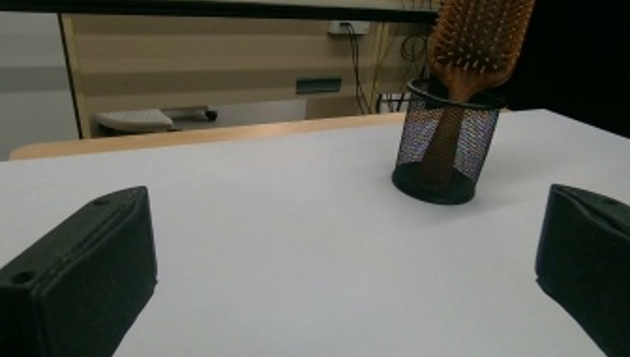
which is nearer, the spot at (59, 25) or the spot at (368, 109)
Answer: the spot at (59, 25)
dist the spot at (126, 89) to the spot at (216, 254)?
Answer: 1275 millimeters
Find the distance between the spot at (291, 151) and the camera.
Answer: 467 millimeters
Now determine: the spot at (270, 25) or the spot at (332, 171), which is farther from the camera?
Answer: the spot at (270, 25)
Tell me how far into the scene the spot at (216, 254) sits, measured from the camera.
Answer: 288 millimeters
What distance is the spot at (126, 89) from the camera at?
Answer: 1367 millimeters
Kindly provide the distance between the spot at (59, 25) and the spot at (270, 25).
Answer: 686 millimeters
